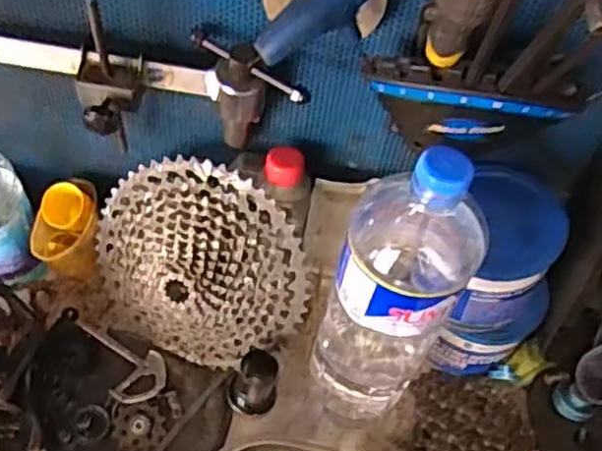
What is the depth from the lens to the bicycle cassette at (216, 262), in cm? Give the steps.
Edge pixels: (97, 262), (306, 262)
Physical size across the view ≈ 17.9 cm
Size in pixels = 306 − 97 = 209 px
Focal length ≈ 700 px
Depth = focal length × physical size ÷ size in pixels = 700 × 17.9 ÷ 209 = 60.0 cm
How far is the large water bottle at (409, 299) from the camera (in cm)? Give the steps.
Edge pixels: (465, 155), (323, 402)
Physical size across the view ≈ 21.6 cm
Size in pixels = √((465 − 323)² + (402 − 155)²) = 285 px
Depth = focal length × physical size ÷ size in pixels = 700 × 21.6 ÷ 285 = 53.1 cm
